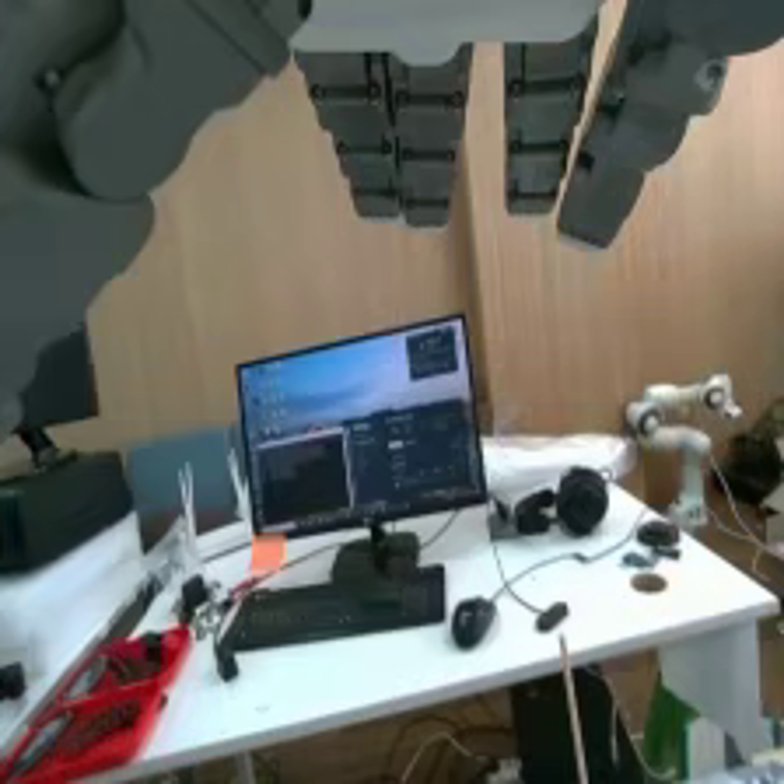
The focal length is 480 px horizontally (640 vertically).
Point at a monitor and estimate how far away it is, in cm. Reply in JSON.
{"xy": [365, 425], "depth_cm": 110.0}
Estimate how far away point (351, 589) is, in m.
1.01
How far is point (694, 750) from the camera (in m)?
1.02
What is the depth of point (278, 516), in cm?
111.8
